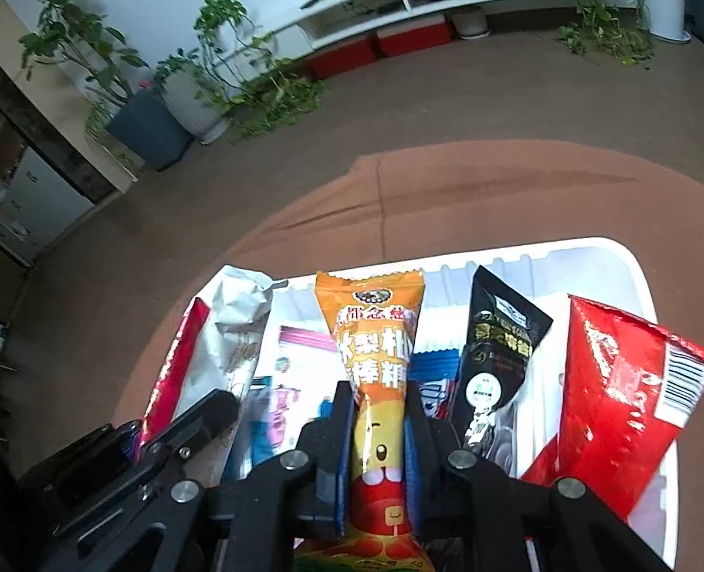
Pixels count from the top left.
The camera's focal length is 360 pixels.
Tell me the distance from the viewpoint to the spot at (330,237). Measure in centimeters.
Looks like 29.0 centimetres.
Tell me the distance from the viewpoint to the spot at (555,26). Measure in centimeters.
Looks like 123.0 centimetres.
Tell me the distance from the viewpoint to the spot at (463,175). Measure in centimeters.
Looks like 26.4 centimetres.
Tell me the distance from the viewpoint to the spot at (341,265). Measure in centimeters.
Looks like 26.7 centimetres.
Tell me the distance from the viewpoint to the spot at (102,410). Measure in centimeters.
Looks like 127.4 centimetres.
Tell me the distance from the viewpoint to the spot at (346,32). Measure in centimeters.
Looks like 148.0 centimetres.
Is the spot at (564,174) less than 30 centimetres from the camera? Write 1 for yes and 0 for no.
1
